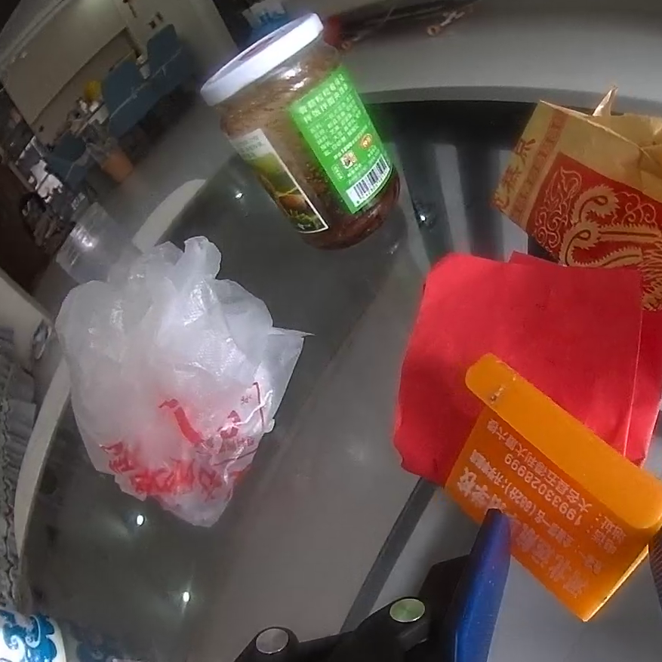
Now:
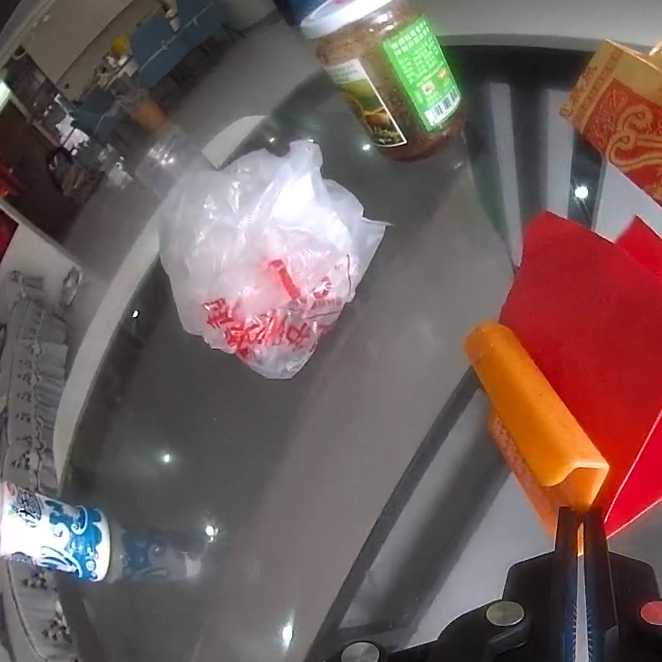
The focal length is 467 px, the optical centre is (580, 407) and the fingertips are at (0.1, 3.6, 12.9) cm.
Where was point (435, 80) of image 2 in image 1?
[358, 150]
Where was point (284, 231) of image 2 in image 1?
[172, 366]
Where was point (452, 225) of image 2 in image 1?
[390, 321]
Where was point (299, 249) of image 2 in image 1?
[192, 386]
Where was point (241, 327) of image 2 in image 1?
[146, 474]
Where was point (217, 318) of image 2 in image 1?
[118, 464]
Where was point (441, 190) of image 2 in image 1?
[377, 279]
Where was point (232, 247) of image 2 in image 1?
[119, 383]
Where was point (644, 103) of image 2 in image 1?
[604, 183]
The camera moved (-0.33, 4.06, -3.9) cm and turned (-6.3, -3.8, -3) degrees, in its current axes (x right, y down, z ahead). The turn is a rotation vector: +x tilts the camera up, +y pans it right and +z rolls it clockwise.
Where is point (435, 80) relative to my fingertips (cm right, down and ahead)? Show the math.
Same point in image 1: (358, 150)
Lens distortion: too large to triangulate
Depth ~ 20.0 cm
Right of the camera ~ -7.9 cm
Down from the camera ~ -17.9 cm
Offset = (right, down, depth) - fingertips = (-7.9, -17.9, 20.0) - (0.1, 3.6, 12.9) = (-8.0, -21.5, 7.1) cm
Between the fingers? no
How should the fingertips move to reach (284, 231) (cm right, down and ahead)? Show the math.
Same point in image 1: (172, 366)
Lens distortion: too large to triangulate
Depth ~ 15.3 cm
Right of the camera ~ -12.1 cm
Down from the camera ~ -7.2 cm
Offset = (right, down, depth) - fingertips = (-12.1, -7.2, 15.3) - (0.1, 3.6, 12.9) = (-12.2, -10.8, 2.4) cm
Between the fingers? no
